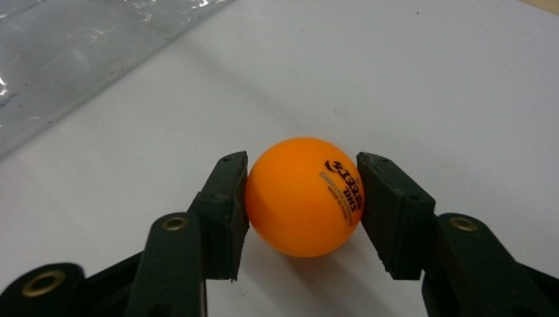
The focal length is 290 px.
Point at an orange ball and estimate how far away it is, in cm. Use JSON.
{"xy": [303, 193], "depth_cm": 7.0}
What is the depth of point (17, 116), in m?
0.155
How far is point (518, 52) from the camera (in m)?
0.161
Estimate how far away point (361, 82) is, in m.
0.156
